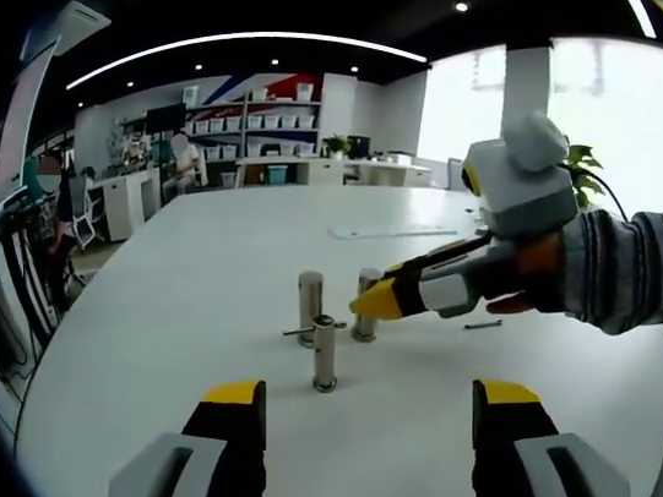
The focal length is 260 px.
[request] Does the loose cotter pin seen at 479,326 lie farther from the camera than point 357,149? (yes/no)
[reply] no
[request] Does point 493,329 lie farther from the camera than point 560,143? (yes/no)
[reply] yes
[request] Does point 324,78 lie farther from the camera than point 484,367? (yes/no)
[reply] yes
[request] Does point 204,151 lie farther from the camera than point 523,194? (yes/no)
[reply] yes
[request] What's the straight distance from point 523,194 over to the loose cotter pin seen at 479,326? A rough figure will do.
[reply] 7 inches
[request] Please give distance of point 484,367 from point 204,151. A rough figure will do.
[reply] 218 inches
